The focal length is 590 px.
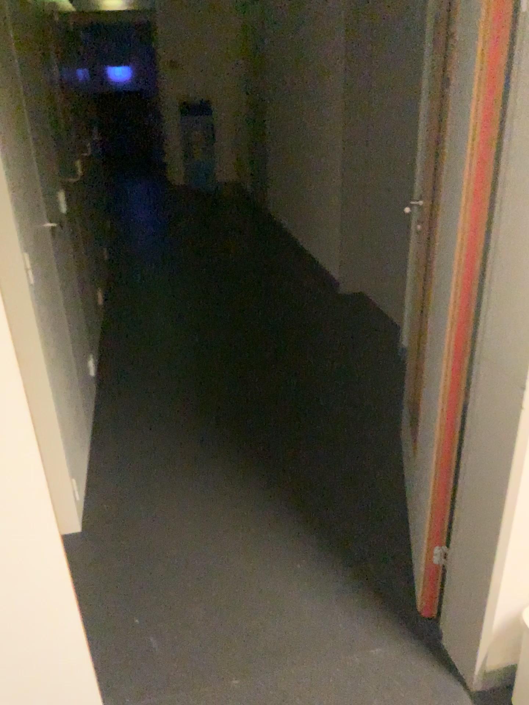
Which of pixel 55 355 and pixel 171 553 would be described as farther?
pixel 55 355

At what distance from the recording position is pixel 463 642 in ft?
4.88

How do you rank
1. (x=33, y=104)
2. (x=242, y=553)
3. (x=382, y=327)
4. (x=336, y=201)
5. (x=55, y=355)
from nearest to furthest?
(x=242, y=553) → (x=55, y=355) → (x=33, y=104) → (x=382, y=327) → (x=336, y=201)

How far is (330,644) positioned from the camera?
5.35ft

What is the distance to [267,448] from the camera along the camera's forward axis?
2.49 meters

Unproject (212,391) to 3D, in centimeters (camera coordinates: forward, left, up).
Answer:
(296, 26, -23)

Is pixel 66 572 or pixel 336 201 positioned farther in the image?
pixel 336 201

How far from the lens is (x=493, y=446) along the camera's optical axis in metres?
1.24

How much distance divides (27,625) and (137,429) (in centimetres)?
138

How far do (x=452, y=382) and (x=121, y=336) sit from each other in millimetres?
2580

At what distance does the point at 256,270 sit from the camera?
15.3 ft

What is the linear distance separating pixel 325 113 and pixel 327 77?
0.22m

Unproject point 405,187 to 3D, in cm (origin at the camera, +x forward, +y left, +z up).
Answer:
(319, -77, 85)

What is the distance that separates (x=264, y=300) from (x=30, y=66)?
7.01ft

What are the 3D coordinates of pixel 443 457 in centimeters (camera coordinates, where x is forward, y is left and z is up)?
(147, -45, -28)

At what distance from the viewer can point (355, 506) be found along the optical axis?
7.04 ft

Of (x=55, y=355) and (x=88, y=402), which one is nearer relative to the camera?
(x=55, y=355)

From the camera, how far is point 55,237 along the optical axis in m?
2.37

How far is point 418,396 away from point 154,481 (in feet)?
3.97

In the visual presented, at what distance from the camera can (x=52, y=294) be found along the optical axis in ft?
7.10

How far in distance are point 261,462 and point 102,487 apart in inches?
25.0

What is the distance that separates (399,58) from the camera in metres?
3.07

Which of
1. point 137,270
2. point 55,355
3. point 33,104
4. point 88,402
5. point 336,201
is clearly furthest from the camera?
point 137,270
